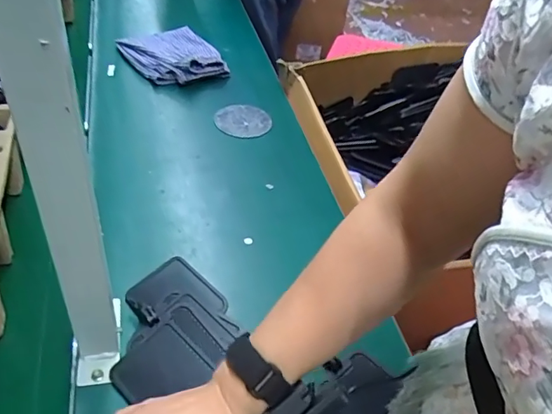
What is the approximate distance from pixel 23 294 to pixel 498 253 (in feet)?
1.799

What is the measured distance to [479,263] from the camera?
0.240 meters

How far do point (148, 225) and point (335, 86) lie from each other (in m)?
0.501

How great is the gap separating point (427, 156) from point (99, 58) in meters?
0.797

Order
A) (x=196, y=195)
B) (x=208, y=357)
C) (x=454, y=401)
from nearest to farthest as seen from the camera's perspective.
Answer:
(x=454, y=401) < (x=208, y=357) < (x=196, y=195)

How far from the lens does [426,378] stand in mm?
392

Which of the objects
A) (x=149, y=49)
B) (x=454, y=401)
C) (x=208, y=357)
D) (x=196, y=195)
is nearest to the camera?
(x=454, y=401)

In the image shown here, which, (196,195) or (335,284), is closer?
(335,284)

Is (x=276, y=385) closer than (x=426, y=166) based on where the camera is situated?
No

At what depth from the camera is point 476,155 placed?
303 millimetres

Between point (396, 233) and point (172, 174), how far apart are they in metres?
0.445

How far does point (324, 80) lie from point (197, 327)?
592 mm

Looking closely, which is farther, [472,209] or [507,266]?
[472,209]

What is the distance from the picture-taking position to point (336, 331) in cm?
36.7

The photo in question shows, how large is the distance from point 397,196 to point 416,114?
0.690m

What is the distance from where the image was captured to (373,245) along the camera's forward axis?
353 mm

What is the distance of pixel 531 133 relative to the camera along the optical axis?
222 millimetres

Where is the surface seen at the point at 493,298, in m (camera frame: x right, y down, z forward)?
(0.095, 0.040, 0.220)

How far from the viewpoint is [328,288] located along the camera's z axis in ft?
1.190

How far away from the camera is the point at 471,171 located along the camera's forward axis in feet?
1.017

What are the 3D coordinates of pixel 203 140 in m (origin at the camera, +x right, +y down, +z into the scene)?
(-0.115, -0.105, 0.782)

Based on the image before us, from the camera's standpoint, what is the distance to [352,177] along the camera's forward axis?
89.1cm

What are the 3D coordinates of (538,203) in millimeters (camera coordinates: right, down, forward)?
(113, -2, 218)
